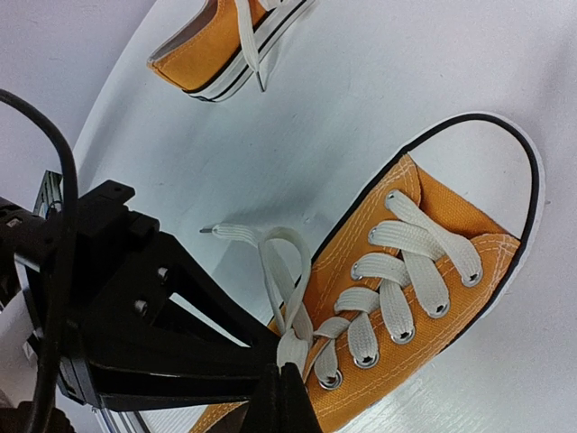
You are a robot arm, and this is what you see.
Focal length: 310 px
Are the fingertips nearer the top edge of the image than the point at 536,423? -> yes
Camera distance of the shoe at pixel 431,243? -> around 109 mm
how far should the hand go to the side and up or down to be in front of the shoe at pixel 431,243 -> right by 55 mm / up by 30 mm
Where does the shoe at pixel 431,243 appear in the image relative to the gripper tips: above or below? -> above
